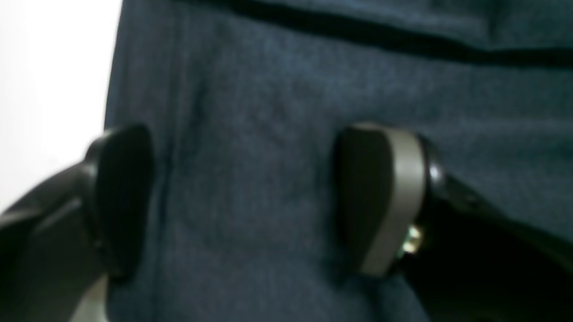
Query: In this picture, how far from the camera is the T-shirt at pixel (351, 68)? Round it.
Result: Around 0.12 m.
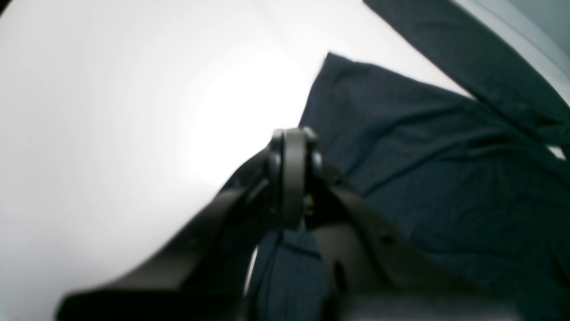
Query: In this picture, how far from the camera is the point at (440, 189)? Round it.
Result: Around 0.26 m.
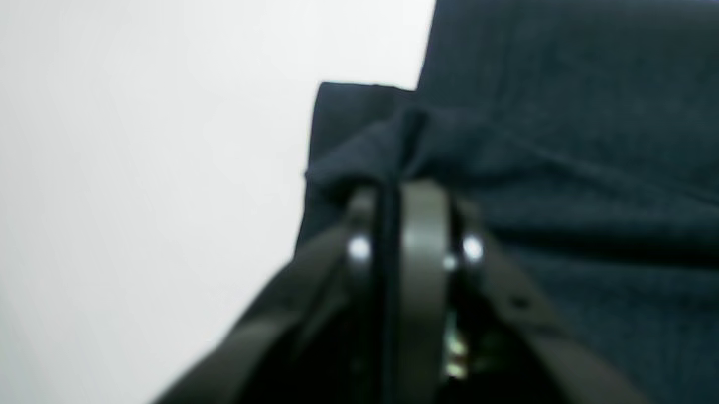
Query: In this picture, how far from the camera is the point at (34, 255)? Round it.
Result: Around 0.20 m.
